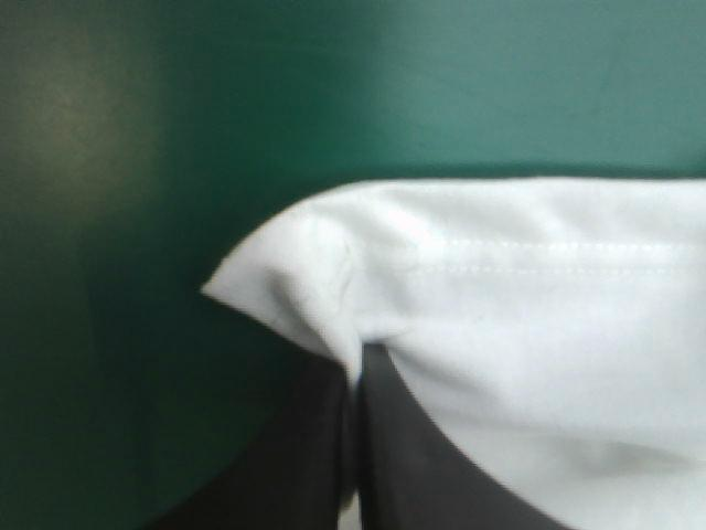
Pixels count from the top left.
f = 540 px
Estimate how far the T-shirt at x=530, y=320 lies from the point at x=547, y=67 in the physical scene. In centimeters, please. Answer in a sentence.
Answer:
The distance from the point at x=547, y=67 to the T-shirt at x=530, y=320 is 5.2 centimeters.
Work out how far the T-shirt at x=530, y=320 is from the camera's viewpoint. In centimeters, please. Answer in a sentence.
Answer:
The T-shirt at x=530, y=320 lies at roughly 11.7 centimeters from the camera.
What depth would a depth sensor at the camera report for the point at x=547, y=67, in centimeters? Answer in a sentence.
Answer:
The scene depth at the point at x=547, y=67 is 9.7 centimeters.
